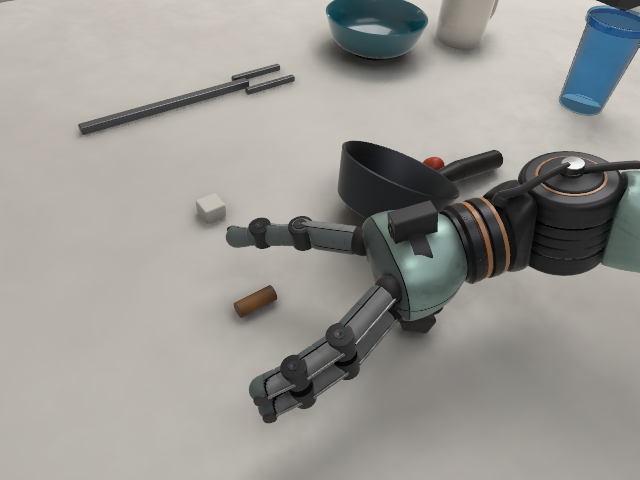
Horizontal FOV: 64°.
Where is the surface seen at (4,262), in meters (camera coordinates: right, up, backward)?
(-0.276, -0.020, -0.452)

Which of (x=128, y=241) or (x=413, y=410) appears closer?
(x=413, y=410)

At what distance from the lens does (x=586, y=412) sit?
0.387 meters

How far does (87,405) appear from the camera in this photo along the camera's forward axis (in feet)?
1.199

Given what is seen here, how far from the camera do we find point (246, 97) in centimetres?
67.2

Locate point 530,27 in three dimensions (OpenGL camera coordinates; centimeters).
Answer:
(36.5, 36.9, -89.6)

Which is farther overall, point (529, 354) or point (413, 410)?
point (529, 354)

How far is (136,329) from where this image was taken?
16.24 inches

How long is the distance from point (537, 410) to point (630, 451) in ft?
0.215

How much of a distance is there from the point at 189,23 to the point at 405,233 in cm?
63.7

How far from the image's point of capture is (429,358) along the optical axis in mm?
411

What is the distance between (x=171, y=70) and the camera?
0.708m

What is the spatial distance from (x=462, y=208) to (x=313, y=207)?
0.198 metres

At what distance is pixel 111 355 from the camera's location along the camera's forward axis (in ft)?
1.295

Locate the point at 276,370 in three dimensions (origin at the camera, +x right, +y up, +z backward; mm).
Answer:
(-26, -78, -307)

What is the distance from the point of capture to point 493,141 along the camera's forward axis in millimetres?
637

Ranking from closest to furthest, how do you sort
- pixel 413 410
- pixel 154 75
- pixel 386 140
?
pixel 413 410, pixel 386 140, pixel 154 75

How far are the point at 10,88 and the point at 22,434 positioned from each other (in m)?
0.480

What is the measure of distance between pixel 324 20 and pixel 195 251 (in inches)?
21.69

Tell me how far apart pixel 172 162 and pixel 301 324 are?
0.836 feet

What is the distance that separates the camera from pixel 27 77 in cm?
67.1

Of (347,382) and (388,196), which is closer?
(347,382)

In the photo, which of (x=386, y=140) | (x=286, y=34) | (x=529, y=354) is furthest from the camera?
(x=286, y=34)
